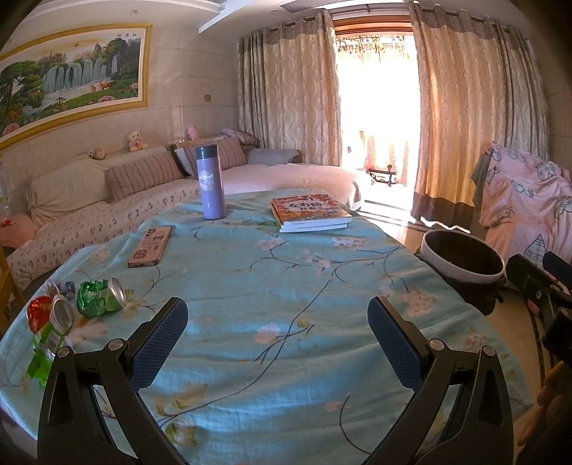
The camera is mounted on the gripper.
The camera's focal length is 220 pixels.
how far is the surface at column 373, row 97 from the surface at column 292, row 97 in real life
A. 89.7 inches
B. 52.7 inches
B. 52.7 inches

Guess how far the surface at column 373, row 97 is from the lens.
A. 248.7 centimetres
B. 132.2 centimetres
A. 248.7 centimetres

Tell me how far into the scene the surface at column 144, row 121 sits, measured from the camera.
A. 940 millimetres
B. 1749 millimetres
B. 1749 millimetres

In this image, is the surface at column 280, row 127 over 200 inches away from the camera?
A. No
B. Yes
A. No

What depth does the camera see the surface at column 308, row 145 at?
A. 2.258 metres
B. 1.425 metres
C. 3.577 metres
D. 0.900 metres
A. 2.258 metres

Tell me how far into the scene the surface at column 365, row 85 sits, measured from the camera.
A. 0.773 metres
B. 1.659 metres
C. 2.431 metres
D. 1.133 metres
C. 2.431 metres

